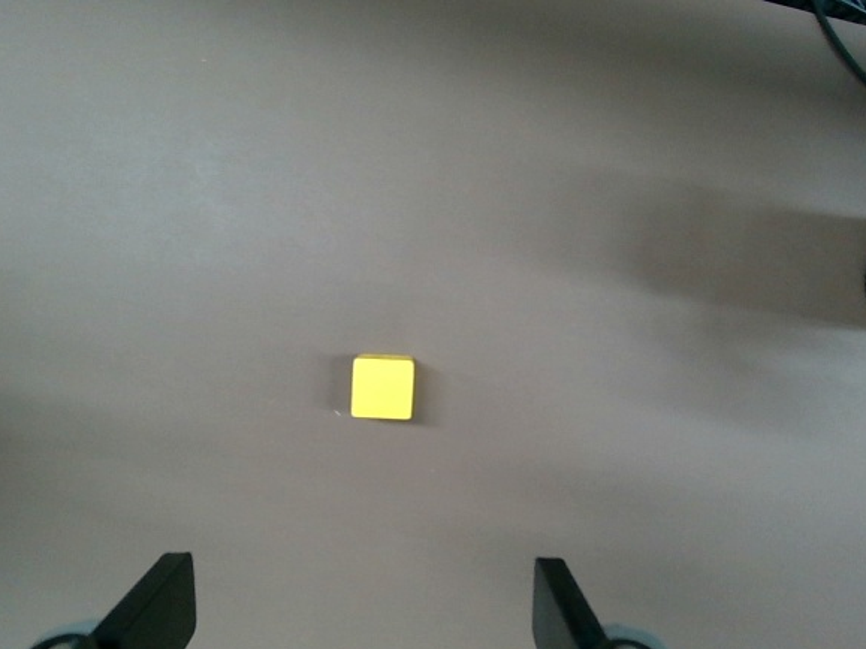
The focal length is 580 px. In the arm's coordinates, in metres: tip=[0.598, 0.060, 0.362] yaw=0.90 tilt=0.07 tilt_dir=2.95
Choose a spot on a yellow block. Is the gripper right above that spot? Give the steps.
Yellow block: pixel (382, 382)
Going straight down, the gripper lands at: (403, 416)
Error right in the picture ≈ -0.016 m
Error up in the picture ≈ 0.028 m
Picture right, in the arm's axes = (cos(yaw), sin(yaw)) = (cos(0.90), sin(0.90)) = (0.622, 0.783)
Picture up, in the arm's axes = (-sin(yaw), cos(yaw)) = (-0.783, 0.622)
Move = error right × picture right + error up × picture up = -0.016 × (0.622, 0.783) + 0.028 × (-0.783, 0.622) = (-0.032, 0.005) m
Target = tip + move = (0.598, 0.060) + (-0.032, 0.005) = (0.566, 0.065) m
Length of the move = √((-0.032)² + 0.005²) = 0.032 m
Lined up (within 0.02 m)? 0.032 ≥ 0.02, so no
